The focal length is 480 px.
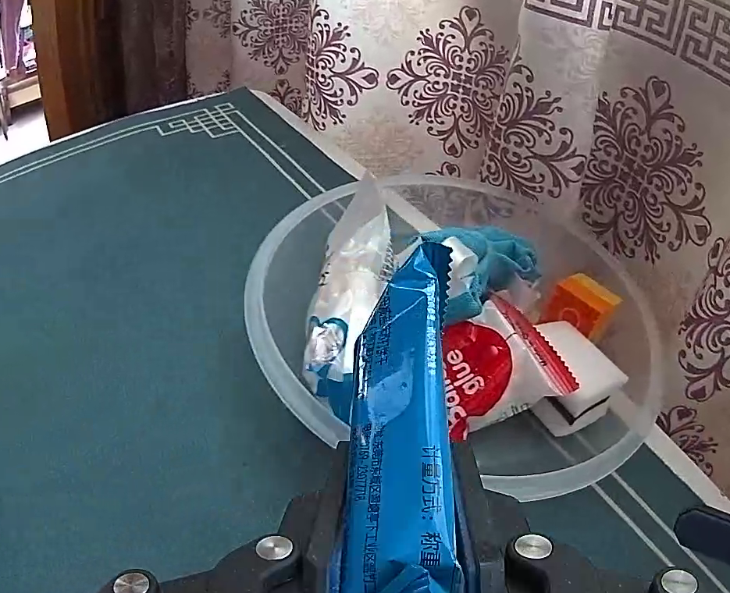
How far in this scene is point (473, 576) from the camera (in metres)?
0.07

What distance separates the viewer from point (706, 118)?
0.744ft

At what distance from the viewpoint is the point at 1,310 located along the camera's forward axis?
24.7 cm

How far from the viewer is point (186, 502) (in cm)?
18.4

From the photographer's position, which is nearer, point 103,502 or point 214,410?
point 103,502

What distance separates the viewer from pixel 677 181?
0.865ft

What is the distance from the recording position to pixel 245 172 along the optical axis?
0.37m

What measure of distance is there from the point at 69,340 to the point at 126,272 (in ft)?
0.20

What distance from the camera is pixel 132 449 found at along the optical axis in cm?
19.9

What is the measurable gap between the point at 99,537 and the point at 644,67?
1.321 ft

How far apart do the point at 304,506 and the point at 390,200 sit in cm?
25.5

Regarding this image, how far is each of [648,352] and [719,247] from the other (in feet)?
0.28

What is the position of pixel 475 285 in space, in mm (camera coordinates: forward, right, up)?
(216, 50, 5)

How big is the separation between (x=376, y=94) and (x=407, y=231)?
0.15 m

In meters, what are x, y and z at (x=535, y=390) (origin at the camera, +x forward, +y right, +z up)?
(0.195, 0.073, -0.040)

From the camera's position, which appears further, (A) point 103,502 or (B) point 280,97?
(B) point 280,97

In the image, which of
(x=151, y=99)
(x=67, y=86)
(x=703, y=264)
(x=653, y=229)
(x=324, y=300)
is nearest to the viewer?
(x=324, y=300)

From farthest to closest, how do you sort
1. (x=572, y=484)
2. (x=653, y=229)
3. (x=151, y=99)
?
1. (x=151, y=99)
2. (x=653, y=229)
3. (x=572, y=484)

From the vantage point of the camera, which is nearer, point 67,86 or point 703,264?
point 703,264

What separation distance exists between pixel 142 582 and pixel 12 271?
0.30 metres

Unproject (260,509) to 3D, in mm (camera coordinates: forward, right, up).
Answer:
(187, -46, -89)

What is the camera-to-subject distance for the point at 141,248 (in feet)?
0.98

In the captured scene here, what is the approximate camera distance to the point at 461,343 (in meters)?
0.21
